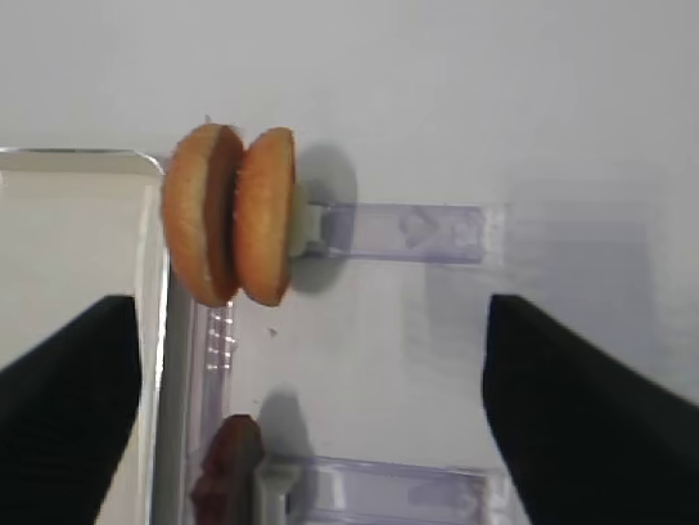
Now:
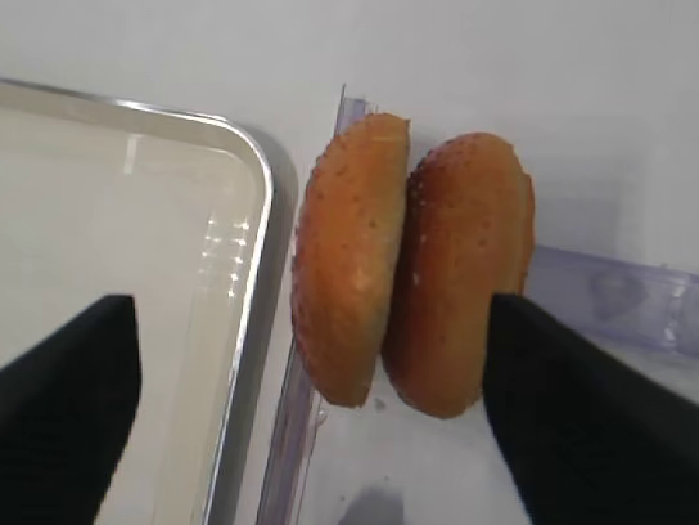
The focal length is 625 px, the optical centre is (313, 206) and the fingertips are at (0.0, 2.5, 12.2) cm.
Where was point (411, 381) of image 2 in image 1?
[244, 279]
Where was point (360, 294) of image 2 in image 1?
[184, 219]
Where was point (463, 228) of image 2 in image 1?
[252, 180]
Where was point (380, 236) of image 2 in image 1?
[192, 186]
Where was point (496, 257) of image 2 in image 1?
[270, 193]
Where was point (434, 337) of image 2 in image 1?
[245, 245]
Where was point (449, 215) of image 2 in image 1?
[247, 175]
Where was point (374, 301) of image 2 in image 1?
[193, 222]
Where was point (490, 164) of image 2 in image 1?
[270, 141]
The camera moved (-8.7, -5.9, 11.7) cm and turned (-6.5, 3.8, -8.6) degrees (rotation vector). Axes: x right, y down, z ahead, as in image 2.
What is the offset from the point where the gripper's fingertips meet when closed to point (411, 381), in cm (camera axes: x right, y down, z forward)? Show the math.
Same point in image 1: (244, 279)
Lens distortion: small
Without the rotation = (244, 279) rotated by (6.5, -3.8, 8.6) degrees = (197, 194)
Shift in x = 197 - 411 = -214 px
Pixels from centre = 197 - 313 = -116 px
Depth = (focal length × move right - pixels from centre × move ahead) / shift = (625 × (-8.7) - (-116) × 11.7) / (-214) = (-5437.5 - (-1357.2)) / (-214) = -4080.3 / (-214) = 19.1 cm
Right of the camera = (x - centre x) × depth / focal length = (411 - 313) × 19.1 / 625 = 3.0 cm
Down from the camera = (y - centre y) × depth / focal length = (381 - 206) × 19.1 / 625 = 5.3 cm
Offset = (right, down, depth) - fingertips = (3.0, 5.3, 19.1) - (0.0, 2.5, 12.2) = (3.0, 2.8, 6.9) cm
Would closing now pinch that exact spot? no
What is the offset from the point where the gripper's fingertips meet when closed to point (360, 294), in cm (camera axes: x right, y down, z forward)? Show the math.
Same point in image 1: (184, 219)
Lens distortion: small
Without the rotation = (184, 219) rotated by (6.5, -3.8, 8.6) degrees = (144, 125)
Shift in x = 144 - 360 = -216 px
Pixels from centre = 144 - 313 = -169 px
Depth = (focal length × move right - pixels from centre × move ahead) / shift = (625 × (-8.7) - (-169) × 11.7) / (-216) = (-5437.5 - (-1977.3)) / (-216) = -3460.2 / (-216) = 16.0 cm
Right of the camera = (x - centre x) × depth / focal length = (360 - 313) × 16.0 / 625 = 1.2 cm
Down from the camera = (y - centre y) × depth / focal length = (294 - 206) × 16.0 / 625 = 2.3 cm
Offset = (right, down, depth) - fingertips = (1.2, 2.3, 16.0) - (0.0, 2.5, 12.2) = (1.2, -0.2, 3.8) cm
Would closing now pinch that exact spot? no
